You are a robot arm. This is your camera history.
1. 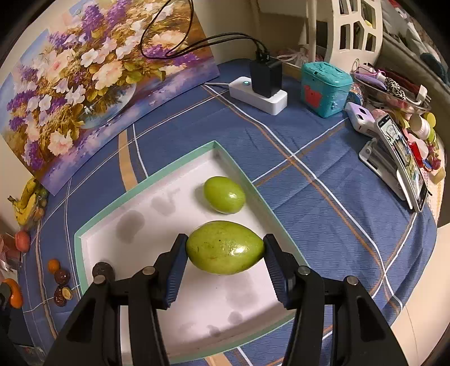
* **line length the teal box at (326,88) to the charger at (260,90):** 117 millimetres
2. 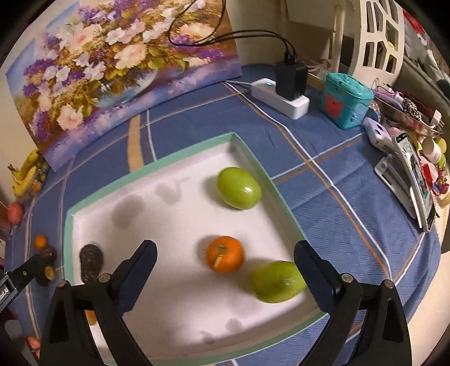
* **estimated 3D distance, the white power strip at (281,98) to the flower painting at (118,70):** 346 millimetres
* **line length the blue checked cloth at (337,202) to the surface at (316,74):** 399 millimetres
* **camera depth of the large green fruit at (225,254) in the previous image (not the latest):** 99 millimetres
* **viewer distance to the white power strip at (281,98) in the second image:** 257 millimetres
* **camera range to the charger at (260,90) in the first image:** 259 millimetres
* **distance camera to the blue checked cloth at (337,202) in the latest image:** 180 millimetres
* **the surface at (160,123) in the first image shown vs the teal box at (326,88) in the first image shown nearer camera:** the teal box at (326,88) in the first image shown
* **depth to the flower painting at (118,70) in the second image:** 253 millimetres
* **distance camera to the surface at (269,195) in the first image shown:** 212 millimetres
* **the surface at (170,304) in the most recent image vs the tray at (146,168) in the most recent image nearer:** the surface at (170,304) in the most recent image
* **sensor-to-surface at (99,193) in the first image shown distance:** 272 millimetres
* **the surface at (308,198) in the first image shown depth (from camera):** 200 millimetres
